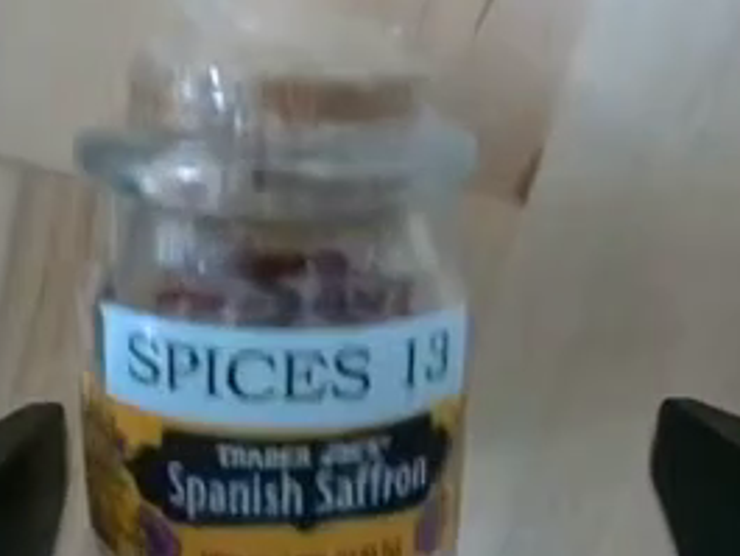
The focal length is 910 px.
what depth is the spot at (171, 6) at

The camera is 10.3 centimeters from the spot at (171, 6).

Compute the depth of the spot at (118, 554) in camera coordinates.

Maybe 8.6 centimeters.

i need the depth for the spot at (666, 40)

11.0 centimeters, roughly.

I'm trying to tell which is farther from the camera, the spot at (643, 85) or the spot at (166, 426).

The spot at (643, 85), I'd say.

In this picture, how far from the camera is the spot at (182, 392)?

Roughly 7.6 centimeters from the viewpoint.

What is the direct line distance between the spot at (372, 241) and the spot at (118, 554)?

That's roughly 4.0 centimeters.

what is distance of the spot at (372, 241) to the camera

That's 7.8 centimeters.

Measure the straight-line distance from the spot at (171, 6) to the spot at (666, 40).

5.8 centimeters or so.

